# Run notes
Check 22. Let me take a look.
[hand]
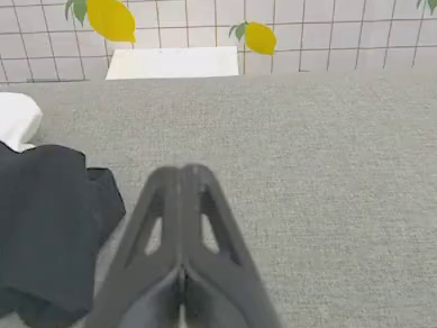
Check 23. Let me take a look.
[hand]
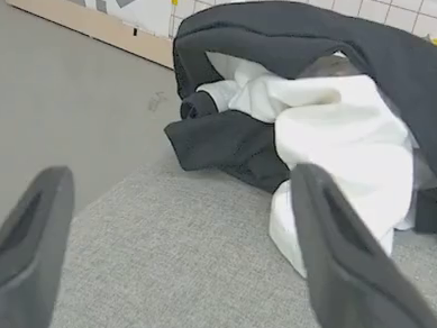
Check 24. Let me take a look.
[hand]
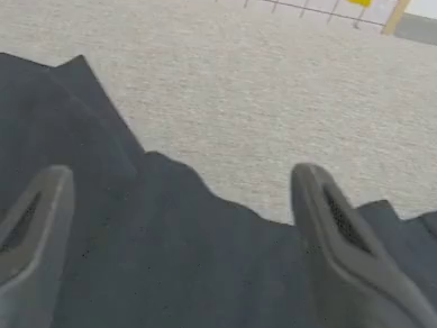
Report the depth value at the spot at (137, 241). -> Depth: 20.7 cm.
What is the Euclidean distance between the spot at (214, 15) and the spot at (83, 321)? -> Around 24.5 cm.
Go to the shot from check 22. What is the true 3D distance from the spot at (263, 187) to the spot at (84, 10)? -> Looks like 71.2 cm.
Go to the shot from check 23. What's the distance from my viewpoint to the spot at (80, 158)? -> Approximately 101.9 cm.
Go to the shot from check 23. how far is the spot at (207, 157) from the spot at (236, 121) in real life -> Estimated: 3.4 cm.
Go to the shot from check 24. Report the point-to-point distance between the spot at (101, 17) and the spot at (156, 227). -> I'd say 16.4 cm.
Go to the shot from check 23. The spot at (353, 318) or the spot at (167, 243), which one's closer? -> The spot at (353, 318).
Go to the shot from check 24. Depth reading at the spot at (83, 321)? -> About 17.9 cm from the camera.
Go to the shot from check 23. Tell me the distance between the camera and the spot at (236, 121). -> It's about 36.4 cm away.
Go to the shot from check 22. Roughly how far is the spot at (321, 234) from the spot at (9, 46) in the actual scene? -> 84.3 cm
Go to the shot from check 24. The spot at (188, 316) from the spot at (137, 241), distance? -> 3.4 cm or so.
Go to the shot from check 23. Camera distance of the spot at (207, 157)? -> It's roughly 38.1 cm from the lens.
